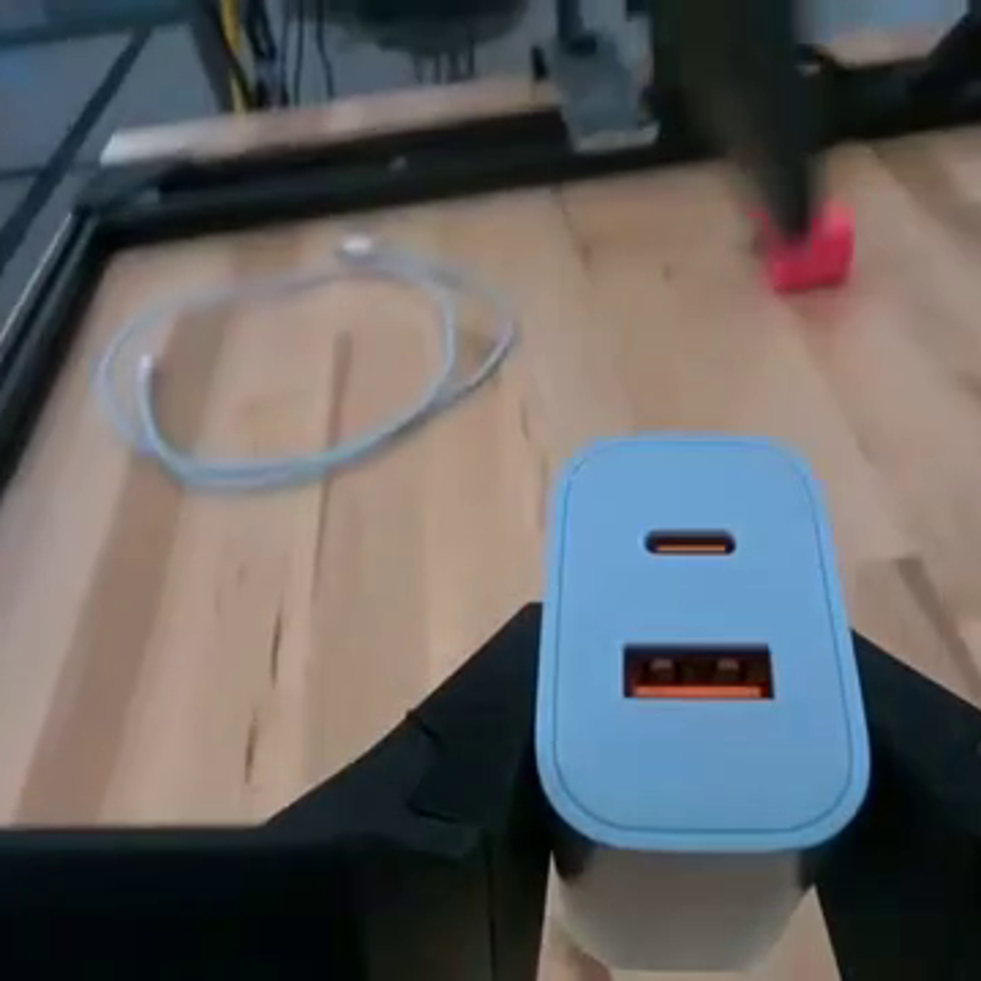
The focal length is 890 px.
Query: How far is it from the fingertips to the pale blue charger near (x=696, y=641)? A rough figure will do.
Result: Looks like 0.03 metres.
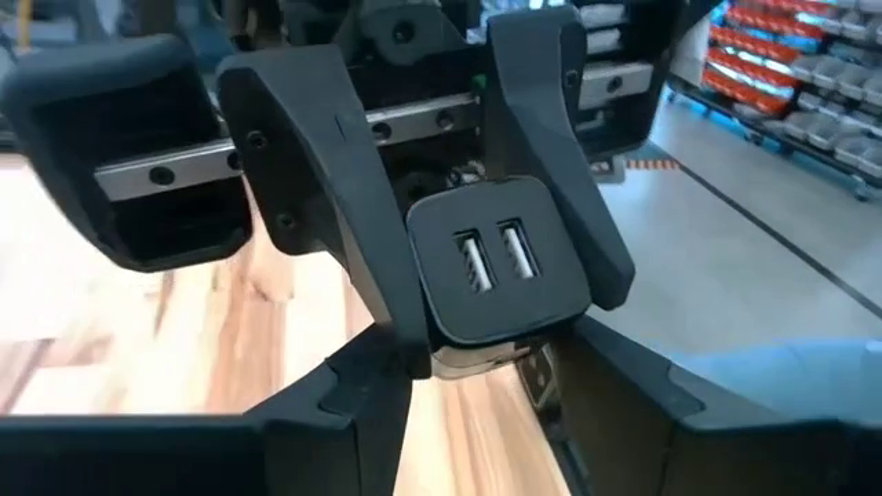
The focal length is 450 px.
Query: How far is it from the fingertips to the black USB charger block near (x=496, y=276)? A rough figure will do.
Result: Looks like 0.03 metres.
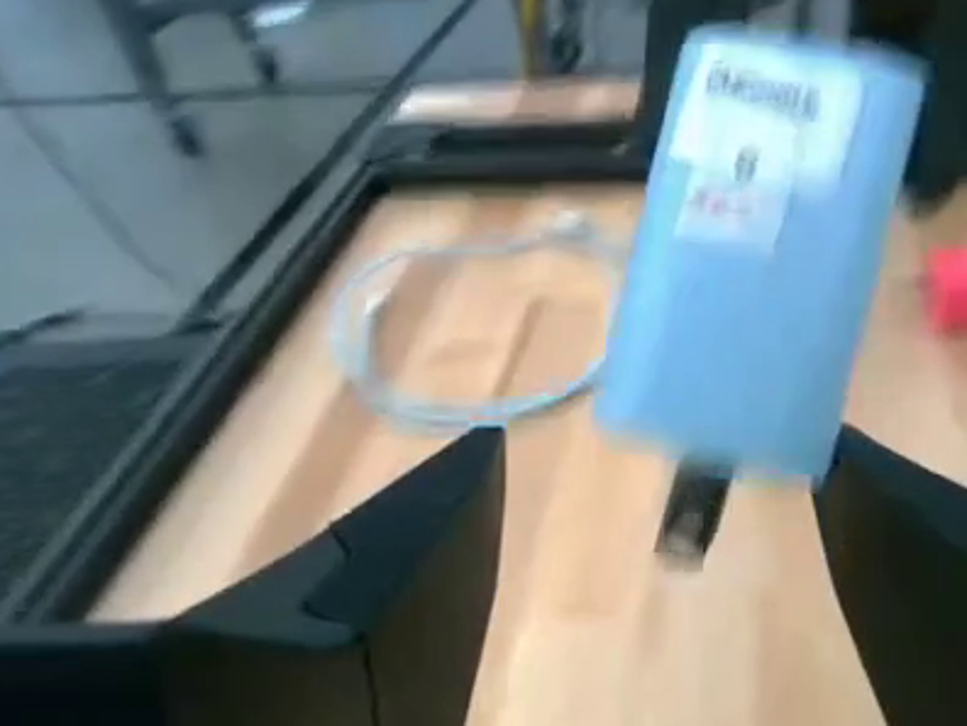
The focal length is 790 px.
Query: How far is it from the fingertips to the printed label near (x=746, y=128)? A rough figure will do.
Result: Looks like 0.05 metres.
